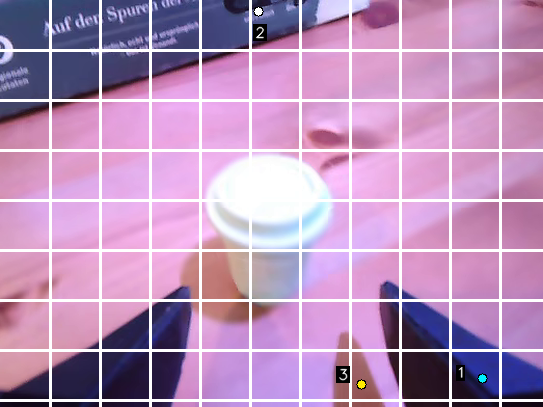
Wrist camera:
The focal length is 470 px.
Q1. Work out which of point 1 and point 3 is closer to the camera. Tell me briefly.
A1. point 1

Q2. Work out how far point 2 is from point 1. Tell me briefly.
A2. About 231 millimeters, straight-line.

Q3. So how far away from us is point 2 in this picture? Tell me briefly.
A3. Estimated at 263 millimeters.

